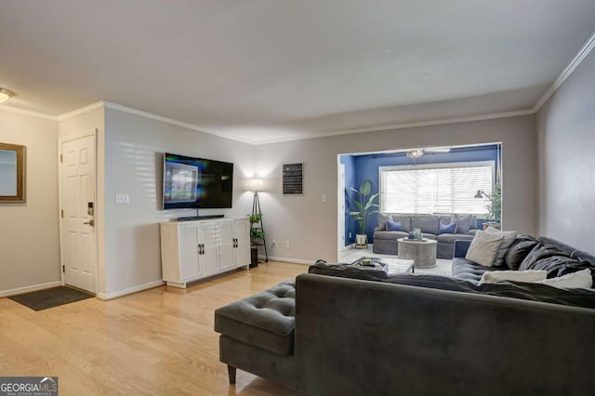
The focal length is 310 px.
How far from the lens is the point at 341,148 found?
5367mm

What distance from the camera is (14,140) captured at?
3906 millimetres

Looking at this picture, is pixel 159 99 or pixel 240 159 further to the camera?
pixel 240 159

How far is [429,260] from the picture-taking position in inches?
209

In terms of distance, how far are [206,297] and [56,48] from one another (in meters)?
2.87

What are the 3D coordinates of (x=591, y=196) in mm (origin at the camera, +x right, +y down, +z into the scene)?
(2277, -11, 2375)

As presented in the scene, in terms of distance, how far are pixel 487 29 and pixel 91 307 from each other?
4.56 m

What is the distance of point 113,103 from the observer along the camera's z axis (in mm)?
3744

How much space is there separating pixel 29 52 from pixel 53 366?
94.7 inches

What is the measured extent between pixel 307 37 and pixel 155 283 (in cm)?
371

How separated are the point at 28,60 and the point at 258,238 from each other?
4.26 m

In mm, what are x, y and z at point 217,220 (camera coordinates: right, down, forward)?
(-1237, 350, 4719)

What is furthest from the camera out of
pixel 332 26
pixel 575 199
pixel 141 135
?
pixel 141 135

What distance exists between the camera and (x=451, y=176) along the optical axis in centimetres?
727

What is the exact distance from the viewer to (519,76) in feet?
9.90

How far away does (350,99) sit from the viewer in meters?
3.68

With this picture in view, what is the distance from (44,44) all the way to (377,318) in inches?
117

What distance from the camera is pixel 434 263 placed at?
5.38 metres

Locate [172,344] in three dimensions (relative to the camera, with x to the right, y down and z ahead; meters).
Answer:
(-1.03, 1.21, 2.54)

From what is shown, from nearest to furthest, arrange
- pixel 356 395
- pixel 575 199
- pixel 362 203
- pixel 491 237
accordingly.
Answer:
pixel 356 395
pixel 575 199
pixel 491 237
pixel 362 203

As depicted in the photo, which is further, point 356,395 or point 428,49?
point 428,49

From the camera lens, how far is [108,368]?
2.19 meters

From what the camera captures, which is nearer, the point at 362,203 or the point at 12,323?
the point at 12,323
